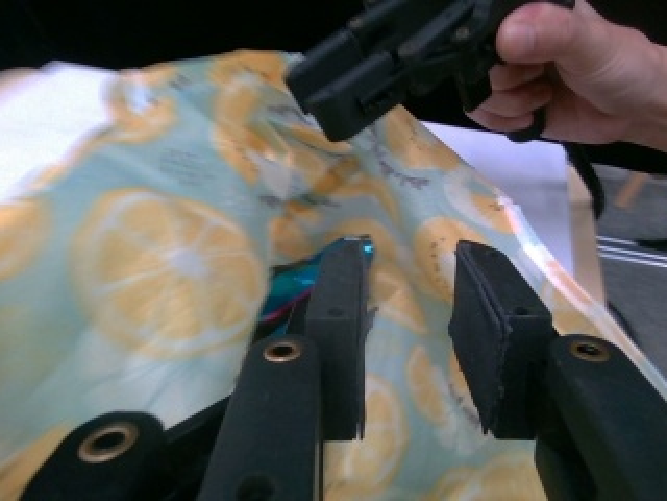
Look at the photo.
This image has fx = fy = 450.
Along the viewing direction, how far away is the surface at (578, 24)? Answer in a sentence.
The depth is 18.4 centimeters.
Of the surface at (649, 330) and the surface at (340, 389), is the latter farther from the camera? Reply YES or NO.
NO
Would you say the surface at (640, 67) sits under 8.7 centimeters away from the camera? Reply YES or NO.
NO
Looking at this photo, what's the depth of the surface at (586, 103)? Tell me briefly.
Around 22.9 centimeters.
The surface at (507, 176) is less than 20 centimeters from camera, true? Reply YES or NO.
NO
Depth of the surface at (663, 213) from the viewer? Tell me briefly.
Estimated at 131.0 centimeters.
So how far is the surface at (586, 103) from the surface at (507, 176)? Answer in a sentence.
They're about 12.3 centimeters apart.
